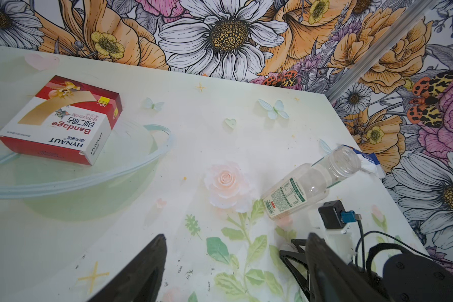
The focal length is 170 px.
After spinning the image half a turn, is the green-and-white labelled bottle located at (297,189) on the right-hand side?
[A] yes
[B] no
B
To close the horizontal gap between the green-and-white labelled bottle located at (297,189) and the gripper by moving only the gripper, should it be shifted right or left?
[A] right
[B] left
A
